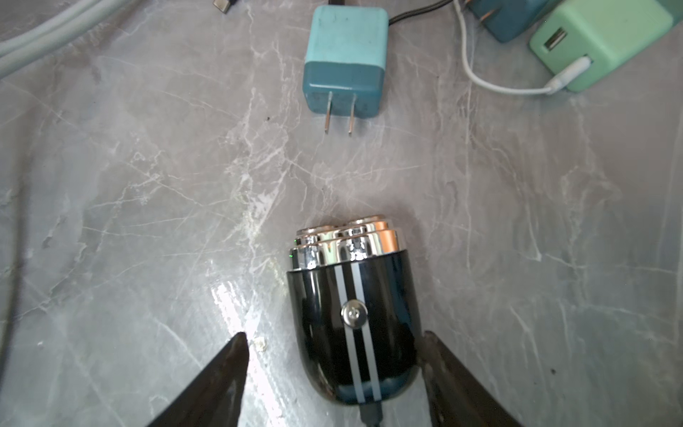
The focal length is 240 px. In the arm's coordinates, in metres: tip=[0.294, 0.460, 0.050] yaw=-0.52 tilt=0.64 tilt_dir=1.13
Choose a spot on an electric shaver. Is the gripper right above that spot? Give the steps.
Electric shaver: pixel (355, 314)
Spot straight below the gripper: (335, 345)
Gap right in the image ≈ 0.008 m
Gap up in the image ≈ 0.012 m
Image right, in the arm's axes = (cos(yaw), sin(yaw)) = (cos(-0.52), sin(-0.52)) = (0.868, -0.497)
Image up, in the arm's axes = (-sin(yaw), cos(yaw)) = (0.497, 0.868)
Move = gap right × image right + gap up × image up = 0.008 × (0.868, -0.497) + 0.012 × (0.497, 0.868) = (0.013, 0.006) m
Target = tip + move = (0.294, 0.460) + (0.013, 0.006) = (0.307, 0.466) m
Distance to move = √(0.013² + 0.006²) = 0.014 m
Lined up (within 0.02 m)? 0.014 < 0.02, so yes
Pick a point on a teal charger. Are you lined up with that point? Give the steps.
Teal charger: pixel (345, 55)
Spot straight below the gripper: (335, 345)
Gap right in the image ≈ 0.004 m
Gap up in the image ≈ 0.123 m
Image right, in the arm's axes = (cos(yaw), sin(yaw)) = (cos(-0.52), sin(-0.52)) = (0.868, -0.497)
Image up, in the arm's axes = (-sin(yaw), cos(yaw)) = (0.497, 0.868)
Move = gap right × image right + gap up × image up = 0.004 × (0.868, -0.497) + 0.123 × (0.497, 0.868) = (0.065, 0.105) m
Target = tip + move = (0.294, 0.460) + (0.065, 0.105) = (0.359, 0.565) m
Distance to move = √(0.065² + 0.105²) = 0.123 m
Lined up (within 0.02 m)? 0.123 ≥ 0.02, so no
